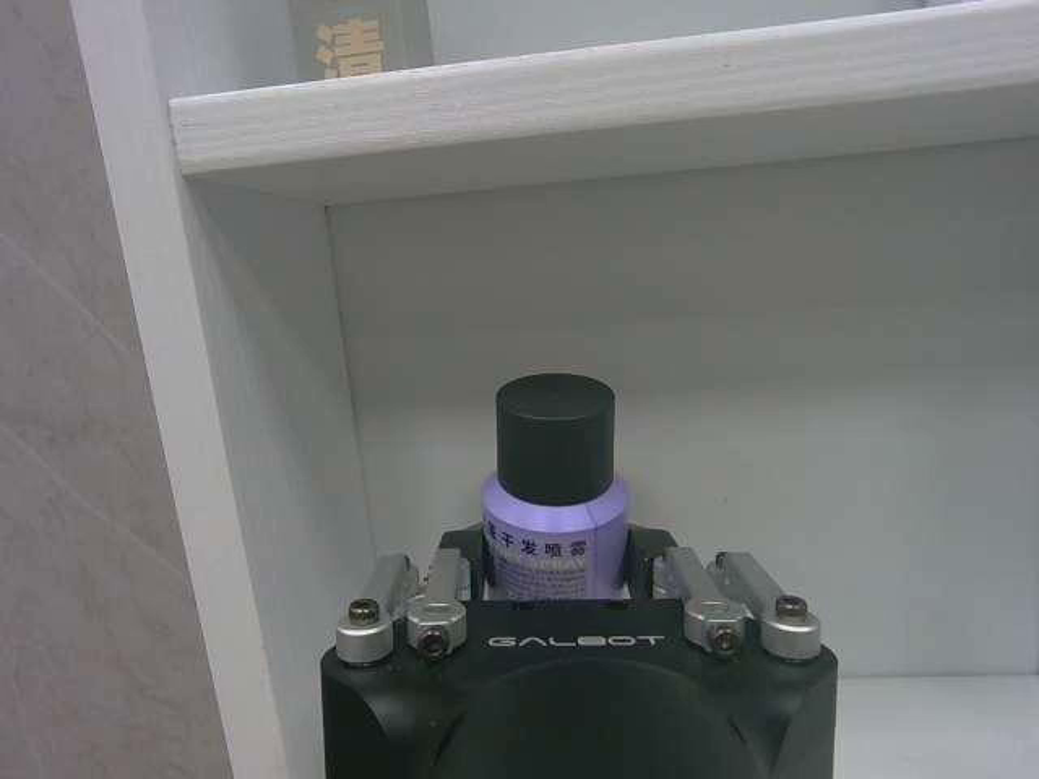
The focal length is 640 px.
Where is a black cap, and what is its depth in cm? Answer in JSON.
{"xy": [536, 458], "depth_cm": 17.3}
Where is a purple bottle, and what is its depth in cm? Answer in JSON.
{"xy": [554, 499], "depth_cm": 17.5}
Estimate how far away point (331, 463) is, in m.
0.23
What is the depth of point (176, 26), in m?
0.15
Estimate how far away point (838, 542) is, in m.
0.25
